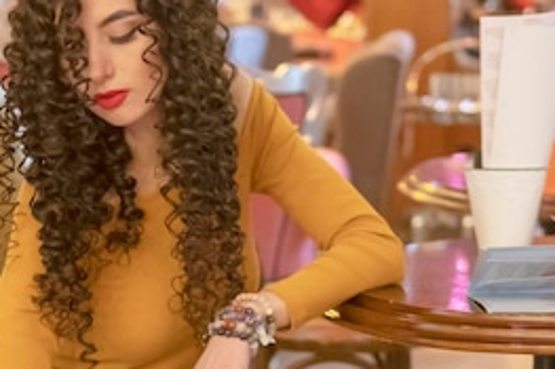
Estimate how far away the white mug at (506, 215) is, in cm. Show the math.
Opposite edges: (505, 169), (505, 248)
Physical size ≈ 9.9 cm
Size in the image = 248 - 169 = 79 px
Focal length ≈ 1740 px
Depth = focal length * physical size / size in the image = 1740 * 9.9 / 79 = 218.1 cm
